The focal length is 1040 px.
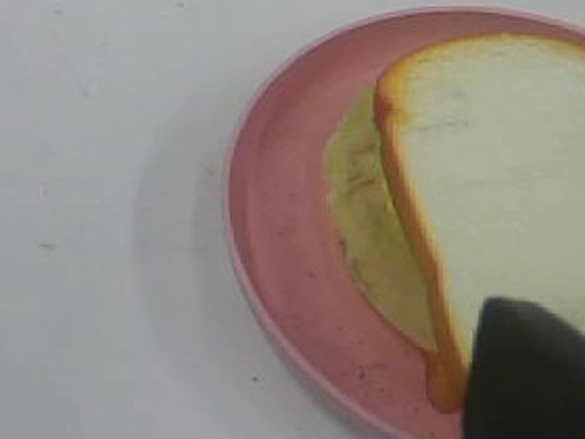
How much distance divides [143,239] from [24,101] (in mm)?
90

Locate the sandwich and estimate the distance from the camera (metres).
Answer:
[554,210], 0.380 metres

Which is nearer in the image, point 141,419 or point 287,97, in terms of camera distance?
point 141,419

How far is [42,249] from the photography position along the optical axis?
0.41 meters

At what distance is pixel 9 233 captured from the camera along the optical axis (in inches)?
16.22

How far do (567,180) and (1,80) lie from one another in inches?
9.52

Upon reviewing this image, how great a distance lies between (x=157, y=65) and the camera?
18.46 inches

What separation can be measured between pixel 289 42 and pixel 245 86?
0.04 m

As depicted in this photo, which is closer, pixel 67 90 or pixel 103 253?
pixel 103 253

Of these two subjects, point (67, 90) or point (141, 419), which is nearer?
point (141, 419)

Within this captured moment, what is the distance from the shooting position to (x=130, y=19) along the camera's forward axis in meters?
0.48

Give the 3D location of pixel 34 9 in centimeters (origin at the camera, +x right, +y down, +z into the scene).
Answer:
(-12.3, -10.0, 48.2)

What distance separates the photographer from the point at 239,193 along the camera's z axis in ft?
1.35

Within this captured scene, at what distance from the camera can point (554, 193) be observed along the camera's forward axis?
15.09 inches

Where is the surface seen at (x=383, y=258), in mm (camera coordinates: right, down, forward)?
(33, 14, 394)

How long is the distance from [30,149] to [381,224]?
0.15 metres

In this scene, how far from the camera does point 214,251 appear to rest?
417 millimetres

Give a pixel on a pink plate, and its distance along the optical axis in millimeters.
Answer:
[283,251], 412 millimeters

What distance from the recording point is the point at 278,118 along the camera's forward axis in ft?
1.44
